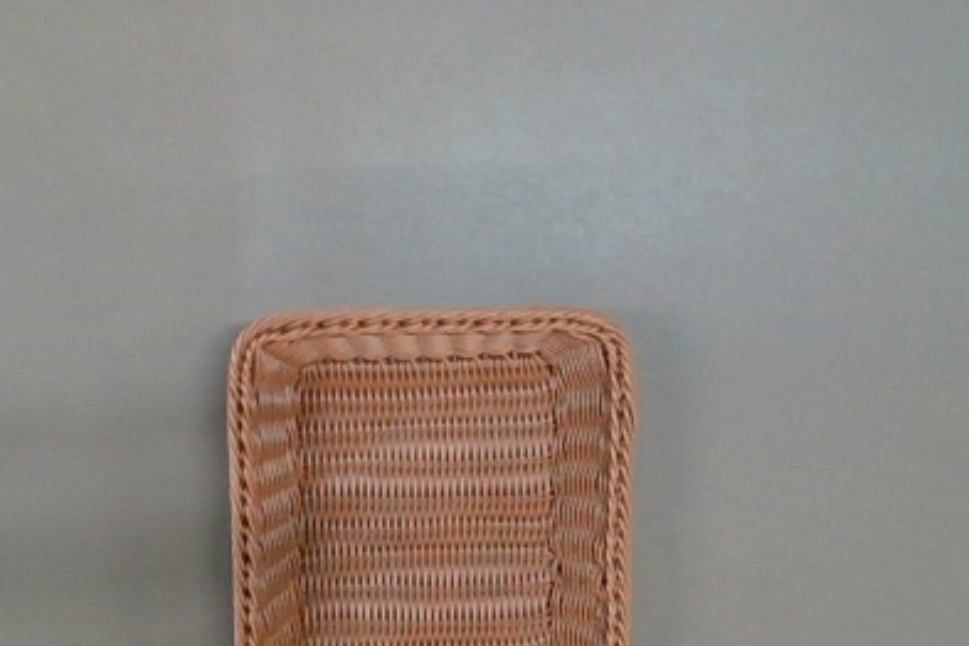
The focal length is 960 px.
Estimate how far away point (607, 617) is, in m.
0.598
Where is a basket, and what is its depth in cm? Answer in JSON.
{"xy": [432, 462], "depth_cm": 63.1}
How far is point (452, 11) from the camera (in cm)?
60.3
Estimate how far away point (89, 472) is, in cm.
62.4
